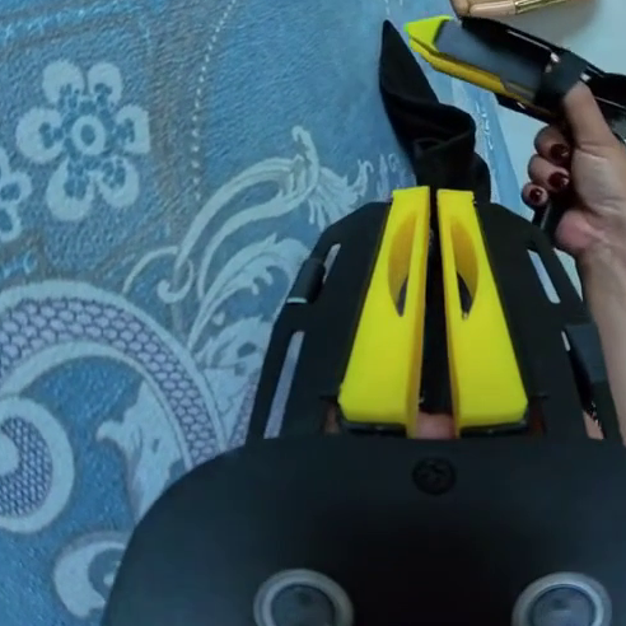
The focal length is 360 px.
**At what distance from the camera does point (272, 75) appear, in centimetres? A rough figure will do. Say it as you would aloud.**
Nineteen centimetres

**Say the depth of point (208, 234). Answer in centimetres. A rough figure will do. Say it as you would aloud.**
Sixteen centimetres

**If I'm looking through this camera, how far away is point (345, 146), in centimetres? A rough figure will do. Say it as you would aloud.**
Twenty-five centimetres

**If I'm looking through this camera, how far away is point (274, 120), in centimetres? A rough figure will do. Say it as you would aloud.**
Nineteen centimetres

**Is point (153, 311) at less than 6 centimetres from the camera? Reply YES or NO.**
NO

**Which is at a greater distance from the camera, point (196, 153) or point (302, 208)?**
Point (302, 208)

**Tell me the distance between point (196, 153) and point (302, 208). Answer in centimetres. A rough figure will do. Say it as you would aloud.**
Eight centimetres

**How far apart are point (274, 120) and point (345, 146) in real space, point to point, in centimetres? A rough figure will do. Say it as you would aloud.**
Eight centimetres

